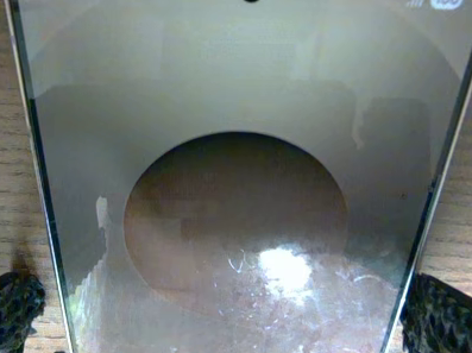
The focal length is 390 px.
Question: what's the side-to-side gap from the fingers to the phone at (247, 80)
Answer: Right 0.6 centimeters

Question: How far is the phone from where the picture was taken?
(A) 1.7 centimeters
(B) 6.9 centimeters
(C) 3.4 centimeters
Answer: (B)

